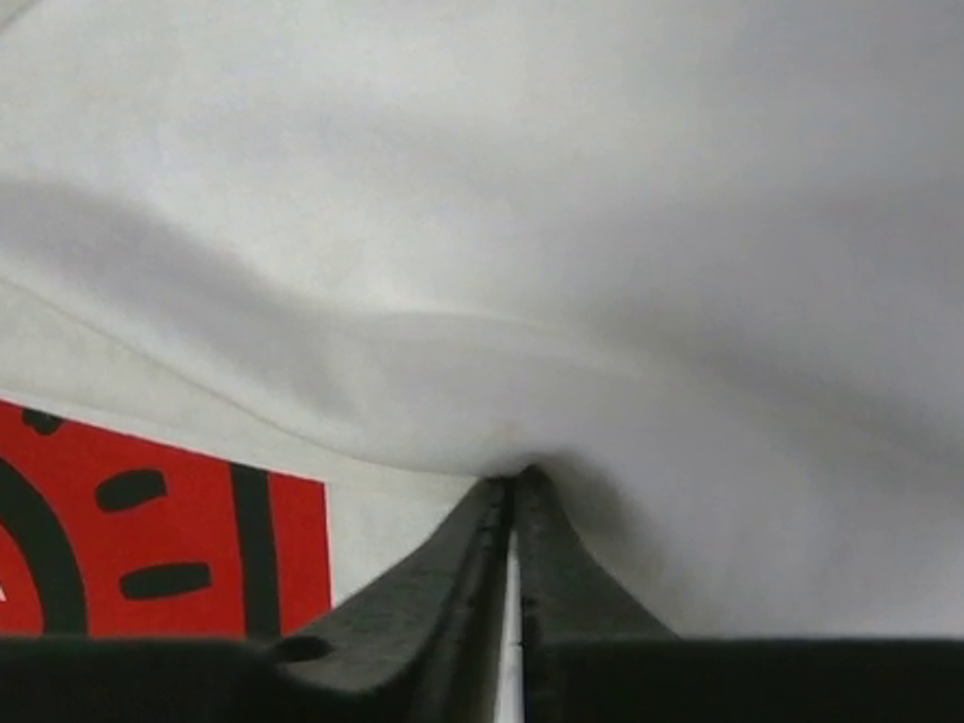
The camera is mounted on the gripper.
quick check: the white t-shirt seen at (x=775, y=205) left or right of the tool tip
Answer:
Right
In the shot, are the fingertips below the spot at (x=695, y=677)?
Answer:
No
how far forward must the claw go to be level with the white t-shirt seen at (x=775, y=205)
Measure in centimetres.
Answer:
2.6 centimetres
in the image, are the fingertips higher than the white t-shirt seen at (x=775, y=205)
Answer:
No
